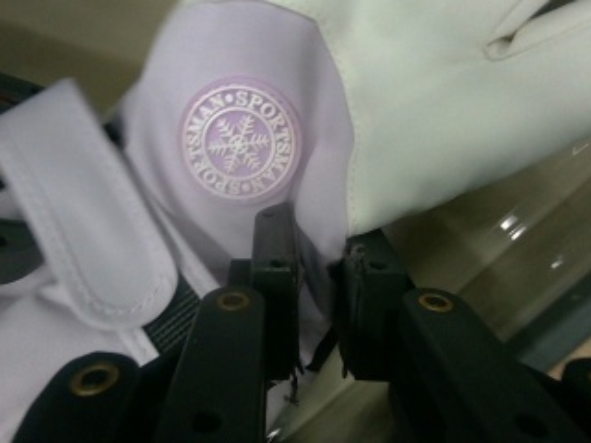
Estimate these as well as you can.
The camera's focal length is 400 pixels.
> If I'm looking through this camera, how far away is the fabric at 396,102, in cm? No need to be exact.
The distance from the camera to the fabric at 396,102 is 8 centimetres.
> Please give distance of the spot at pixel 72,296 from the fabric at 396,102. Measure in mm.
In the real scene, the spot at pixel 72,296 and the fabric at 396,102 are separated by 73 millimetres, point to point.
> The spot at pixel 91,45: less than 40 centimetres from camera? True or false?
true
